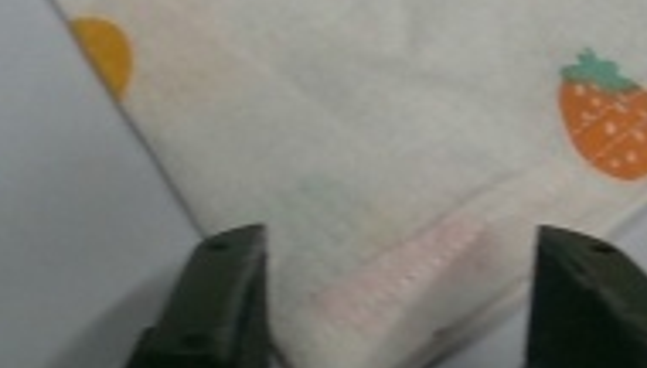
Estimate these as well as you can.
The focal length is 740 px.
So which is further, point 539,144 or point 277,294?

point 539,144

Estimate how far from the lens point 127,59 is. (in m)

0.132

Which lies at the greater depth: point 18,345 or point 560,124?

point 560,124

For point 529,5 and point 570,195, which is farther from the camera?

point 529,5

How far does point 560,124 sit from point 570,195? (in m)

0.016

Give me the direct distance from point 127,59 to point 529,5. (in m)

0.081

